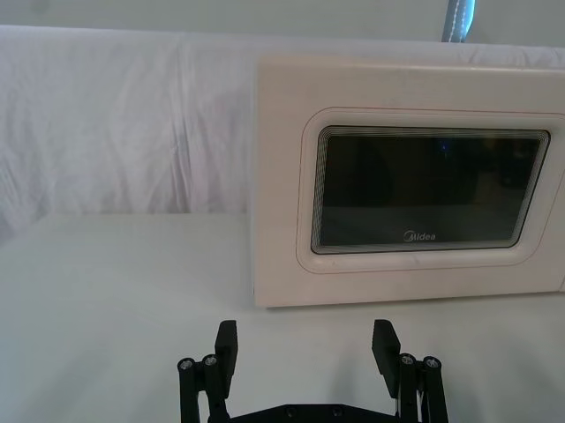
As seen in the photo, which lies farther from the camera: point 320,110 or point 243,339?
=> point 243,339
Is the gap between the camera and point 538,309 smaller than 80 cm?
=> yes
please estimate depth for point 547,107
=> 31.9 cm
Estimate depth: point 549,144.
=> 33.6 cm
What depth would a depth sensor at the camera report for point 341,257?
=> 35.7 cm
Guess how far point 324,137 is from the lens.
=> 30.0 cm
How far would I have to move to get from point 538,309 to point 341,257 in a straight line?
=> 24.6 cm
